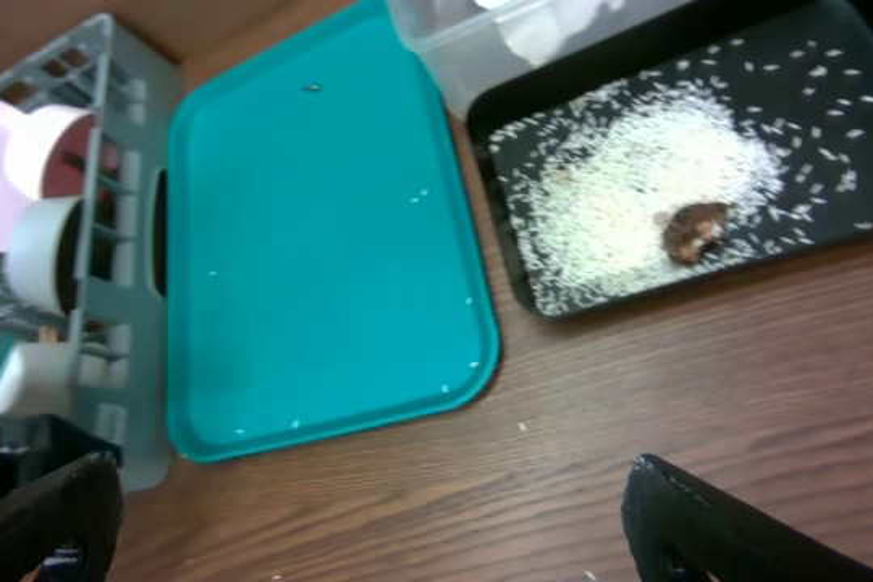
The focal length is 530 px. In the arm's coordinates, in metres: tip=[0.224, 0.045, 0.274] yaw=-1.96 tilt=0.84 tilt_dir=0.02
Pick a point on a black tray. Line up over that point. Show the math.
Black tray: at (775, 23)
Going straight down, the gripper lands at: (549, 471)
Gap right in the picture ~ 0.178 m
Gap up in the picture ~ 0.293 m
Picture right, in the arm's axes = (cos(yaw), sin(yaw)) = (cos(-1.96), sin(-1.96)) = (-0.379, -0.925)
Picture up, in the arm's axes = (-sin(yaw), cos(yaw)) = (0.925, -0.379)
Move = gap right * picture right + gap up * picture up = 0.178 * (-0.379, -0.925) + 0.293 * (0.925, -0.379) = (0.204, -0.276) m
New position = tip + move = (0.224, 0.045) + (0.204, -0.276) = (0.428, -0.231) m
Length of the move = sqrt(0.204**2 + (-0.276)**2) = 0.343 m
Lined up before the move (within 0.02 m)? 0.343 >= 0.02, so no
